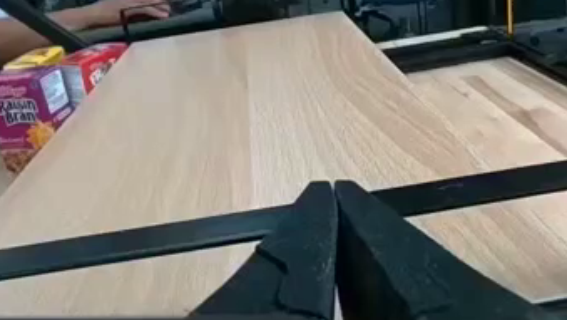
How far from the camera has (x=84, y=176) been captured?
0.241 metres

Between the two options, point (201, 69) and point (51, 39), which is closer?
point (201, 69)

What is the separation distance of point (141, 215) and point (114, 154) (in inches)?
2.58

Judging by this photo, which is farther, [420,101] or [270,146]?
[420,101]

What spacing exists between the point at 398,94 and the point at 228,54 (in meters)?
0.168

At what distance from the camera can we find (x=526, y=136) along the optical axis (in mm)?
537

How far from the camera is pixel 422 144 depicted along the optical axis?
0.227m

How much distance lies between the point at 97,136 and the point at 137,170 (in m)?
0.057

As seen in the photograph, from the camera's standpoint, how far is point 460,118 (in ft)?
1.975

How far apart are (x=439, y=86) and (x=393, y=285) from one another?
676mm

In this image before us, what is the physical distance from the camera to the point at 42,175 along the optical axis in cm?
24.6

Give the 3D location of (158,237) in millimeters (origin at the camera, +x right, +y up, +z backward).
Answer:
(-28, -17, -124)

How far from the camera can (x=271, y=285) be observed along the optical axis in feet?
0.215

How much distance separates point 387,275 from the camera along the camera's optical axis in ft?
0.226

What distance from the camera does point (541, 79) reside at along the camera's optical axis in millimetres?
668

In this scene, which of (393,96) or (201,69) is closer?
(393,96)

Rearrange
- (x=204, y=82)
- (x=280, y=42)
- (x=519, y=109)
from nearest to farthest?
(x=204, y=82) < (x=280, y=42) < (x=519, y=109)

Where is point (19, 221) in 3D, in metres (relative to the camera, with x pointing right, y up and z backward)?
(-0.101, -0.023, -0.210)

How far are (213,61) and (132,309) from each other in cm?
26.2

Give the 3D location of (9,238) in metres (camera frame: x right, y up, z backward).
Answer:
(-0.099, -0.028, -0.198)

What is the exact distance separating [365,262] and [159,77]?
31.9 centimetres

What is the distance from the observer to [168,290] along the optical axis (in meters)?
0.161

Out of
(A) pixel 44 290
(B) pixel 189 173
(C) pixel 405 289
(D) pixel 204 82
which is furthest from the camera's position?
(D) pixel 204 82
